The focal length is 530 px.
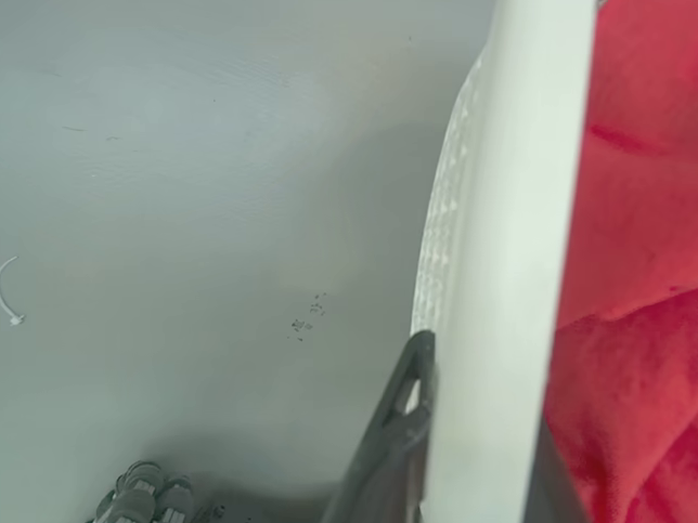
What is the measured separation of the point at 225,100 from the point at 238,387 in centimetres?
18.4

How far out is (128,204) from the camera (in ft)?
1.156

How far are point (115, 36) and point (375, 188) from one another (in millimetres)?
170

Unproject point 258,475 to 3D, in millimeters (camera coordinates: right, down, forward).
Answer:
(-64, 154, 380)

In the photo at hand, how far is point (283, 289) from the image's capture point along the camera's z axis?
37.2 centimetres

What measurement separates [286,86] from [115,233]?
0.137 metres

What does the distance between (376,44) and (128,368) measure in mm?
261

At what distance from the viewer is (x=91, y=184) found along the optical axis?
34.9 cm

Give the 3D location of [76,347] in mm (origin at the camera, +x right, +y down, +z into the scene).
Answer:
(-167, 55, 359)

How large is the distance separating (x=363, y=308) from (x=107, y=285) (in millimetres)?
159

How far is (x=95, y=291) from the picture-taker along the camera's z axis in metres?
0.356

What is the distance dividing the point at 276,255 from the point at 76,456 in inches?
7.30

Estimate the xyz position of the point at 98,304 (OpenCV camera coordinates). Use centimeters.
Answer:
(-15.2, 2.8, 35.7)

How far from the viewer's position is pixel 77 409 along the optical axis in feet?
1.191

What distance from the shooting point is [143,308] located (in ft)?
1.183

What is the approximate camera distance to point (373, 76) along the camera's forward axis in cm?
35.9

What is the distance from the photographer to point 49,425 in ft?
1.189

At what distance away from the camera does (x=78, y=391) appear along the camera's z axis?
1.188 ft
